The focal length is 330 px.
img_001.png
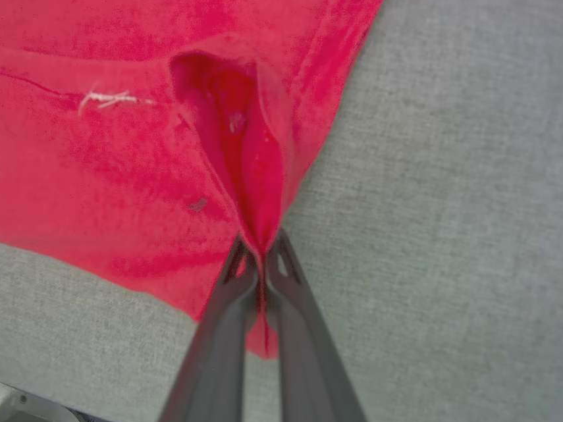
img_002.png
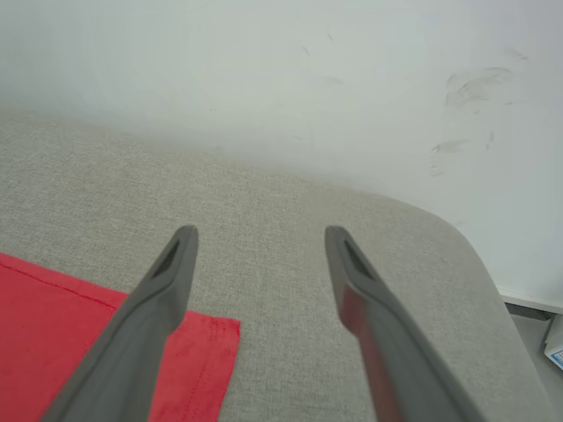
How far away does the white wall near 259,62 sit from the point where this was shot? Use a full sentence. From the viewpoint of this photo, the white wall near 259,62 is 44.7 cm away.
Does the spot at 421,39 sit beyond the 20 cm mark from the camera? yes
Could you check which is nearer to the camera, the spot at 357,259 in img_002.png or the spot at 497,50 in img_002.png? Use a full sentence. For the spot at 357,259 in img_002.png versus the spot at 497,50 in img_002.png, closer to the camera is the spot at 357,259 in img_002.png.
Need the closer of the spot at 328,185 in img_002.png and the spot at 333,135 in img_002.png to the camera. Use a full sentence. Weighing the spot at 328,185 in img_002.png against the spot at 333,135 in img_002.png for camera distance, the nearer is the spot at 328,185 in img_002.png.
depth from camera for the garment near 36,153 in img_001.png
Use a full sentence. Seen from the camera, the garment near 36,153 in img_001.png lies at a depth of 12.5 cm.
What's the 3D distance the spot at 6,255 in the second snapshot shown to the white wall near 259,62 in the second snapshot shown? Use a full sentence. A straight line from the spot at 6,255 in the second snapshot shown to the white wall near 259,62 in the second snapshot shown would be 37.3 cm long.
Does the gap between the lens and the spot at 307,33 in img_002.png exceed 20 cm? yes
